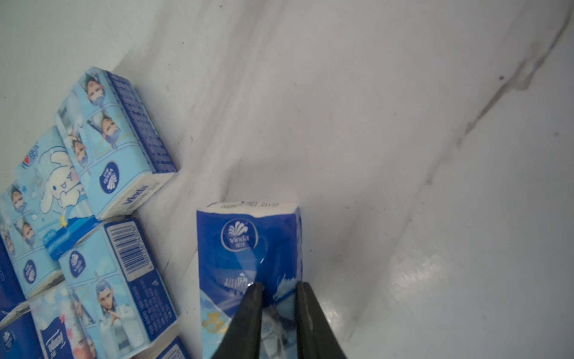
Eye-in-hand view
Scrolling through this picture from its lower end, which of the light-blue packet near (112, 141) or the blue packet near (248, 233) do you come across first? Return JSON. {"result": "the blue packet"}
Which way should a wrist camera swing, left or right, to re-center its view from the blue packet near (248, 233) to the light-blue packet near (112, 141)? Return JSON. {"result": "left"}
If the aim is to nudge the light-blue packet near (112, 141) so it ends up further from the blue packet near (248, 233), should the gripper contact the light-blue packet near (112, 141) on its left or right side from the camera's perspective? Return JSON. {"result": "right"}
